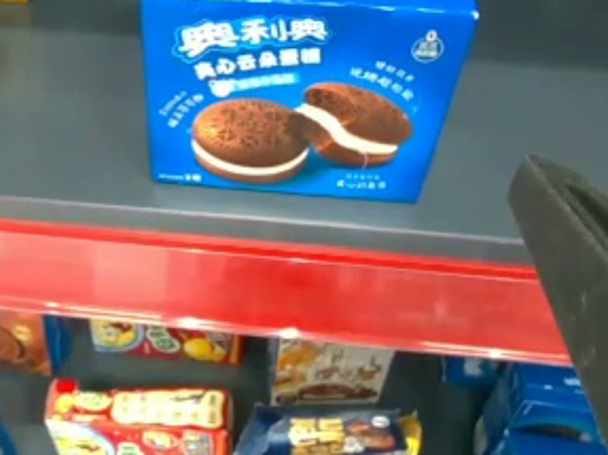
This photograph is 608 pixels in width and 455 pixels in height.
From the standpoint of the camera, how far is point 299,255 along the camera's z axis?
26.0 centimetres

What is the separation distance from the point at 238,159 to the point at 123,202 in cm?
4.6

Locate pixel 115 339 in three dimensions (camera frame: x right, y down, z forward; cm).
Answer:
(-17.6, 10.5, 62.6)

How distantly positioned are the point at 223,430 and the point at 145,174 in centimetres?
31.2

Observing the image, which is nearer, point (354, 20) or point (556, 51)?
point (354, 20)

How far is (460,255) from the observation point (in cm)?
26.6

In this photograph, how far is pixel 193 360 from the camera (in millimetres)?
635

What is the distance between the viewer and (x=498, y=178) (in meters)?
0.283

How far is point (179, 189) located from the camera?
264 millimetres

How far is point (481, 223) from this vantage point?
0.881 feet

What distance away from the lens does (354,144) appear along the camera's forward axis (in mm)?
252

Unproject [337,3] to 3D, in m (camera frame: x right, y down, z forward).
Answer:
(0.010, -0.068, 0.213)

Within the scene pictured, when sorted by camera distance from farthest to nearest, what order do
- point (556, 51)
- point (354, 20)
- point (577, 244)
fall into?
point (556, 51) > point (354, 20) > point (577, 244)

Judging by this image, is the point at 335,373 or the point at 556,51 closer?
the point at 556,51

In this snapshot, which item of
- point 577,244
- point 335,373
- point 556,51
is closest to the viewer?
point 577,244

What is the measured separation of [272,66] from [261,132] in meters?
0.028

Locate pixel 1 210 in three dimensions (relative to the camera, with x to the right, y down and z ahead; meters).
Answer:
(-0.117, -0.006, 0.253)

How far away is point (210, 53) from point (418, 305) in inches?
4.83

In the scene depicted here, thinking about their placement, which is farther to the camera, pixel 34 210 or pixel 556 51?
pixel 556 51

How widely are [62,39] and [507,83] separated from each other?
0.205 m

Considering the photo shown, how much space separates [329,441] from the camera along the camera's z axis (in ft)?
1.524

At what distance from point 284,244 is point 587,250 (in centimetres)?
15.7

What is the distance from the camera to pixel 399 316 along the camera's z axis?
275 millimetres
